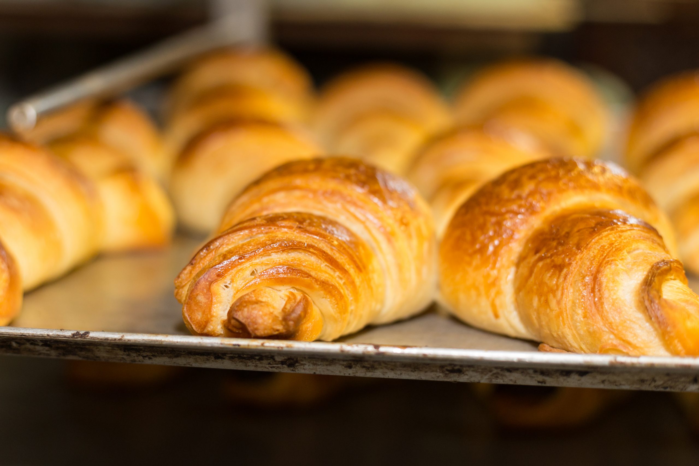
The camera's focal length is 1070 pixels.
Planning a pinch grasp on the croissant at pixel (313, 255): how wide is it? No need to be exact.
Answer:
0.06 meters
